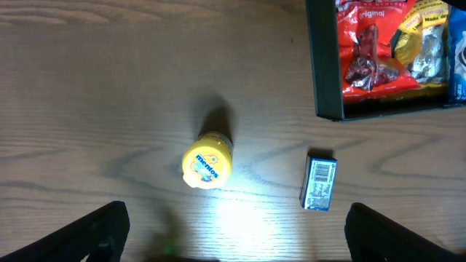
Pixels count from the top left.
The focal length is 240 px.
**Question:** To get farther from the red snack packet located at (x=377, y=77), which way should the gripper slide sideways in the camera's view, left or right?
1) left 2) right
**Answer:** 1)

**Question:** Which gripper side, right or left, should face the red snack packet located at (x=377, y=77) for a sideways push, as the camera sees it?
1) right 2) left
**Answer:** 1)

